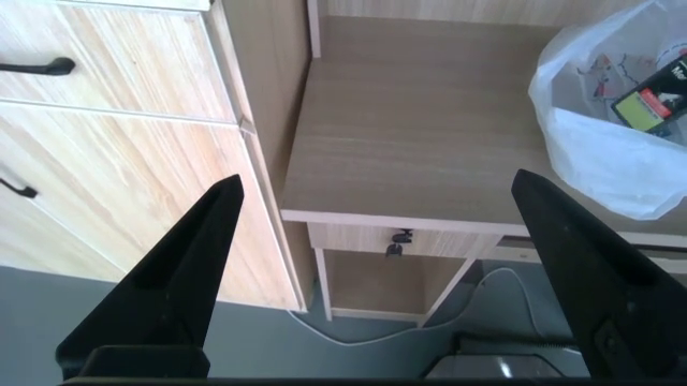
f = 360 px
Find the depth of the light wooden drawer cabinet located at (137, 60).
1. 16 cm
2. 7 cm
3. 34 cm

3

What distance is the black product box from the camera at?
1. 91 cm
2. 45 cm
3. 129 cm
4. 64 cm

2

